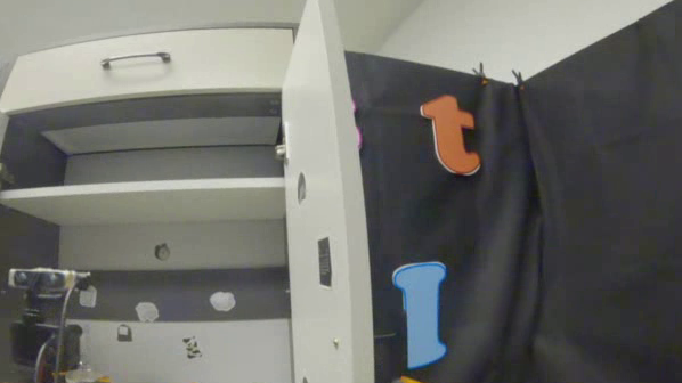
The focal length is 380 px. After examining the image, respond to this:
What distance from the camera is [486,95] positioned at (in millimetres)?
1186

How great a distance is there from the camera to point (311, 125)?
0.34 meters

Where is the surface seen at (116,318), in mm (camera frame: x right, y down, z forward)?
(-457, 288, 602)

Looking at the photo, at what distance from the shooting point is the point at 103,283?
612mm

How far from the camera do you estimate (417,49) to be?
224.8 centimetres

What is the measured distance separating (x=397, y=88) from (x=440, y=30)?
1320 millimetres

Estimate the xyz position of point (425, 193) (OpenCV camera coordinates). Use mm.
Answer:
(234, 2, 988)

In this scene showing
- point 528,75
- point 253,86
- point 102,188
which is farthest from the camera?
point 528,75

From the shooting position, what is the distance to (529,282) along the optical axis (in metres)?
0.99

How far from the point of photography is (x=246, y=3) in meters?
2.15

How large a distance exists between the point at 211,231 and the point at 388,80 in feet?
2.44

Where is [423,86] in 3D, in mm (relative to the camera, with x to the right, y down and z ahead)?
(273, -391, 1127)

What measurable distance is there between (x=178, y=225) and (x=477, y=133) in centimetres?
92.9

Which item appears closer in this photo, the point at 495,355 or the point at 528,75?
the point at 495,355

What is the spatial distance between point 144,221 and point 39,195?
278 mm

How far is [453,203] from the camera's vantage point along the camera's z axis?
1010 millimetres

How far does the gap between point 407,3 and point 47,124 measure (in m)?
2.57

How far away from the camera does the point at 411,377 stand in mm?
829

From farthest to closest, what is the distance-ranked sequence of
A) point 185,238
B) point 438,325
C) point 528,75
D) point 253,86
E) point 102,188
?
1. point 528,75
2. point 438,325
3. point 185,238
4. point 253,86
5. point 102,188

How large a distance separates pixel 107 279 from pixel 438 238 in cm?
82.2

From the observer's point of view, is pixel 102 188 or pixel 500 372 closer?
pixel 102 188

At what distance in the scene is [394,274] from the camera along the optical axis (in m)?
0.89

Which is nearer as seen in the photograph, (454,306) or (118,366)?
(118,366)
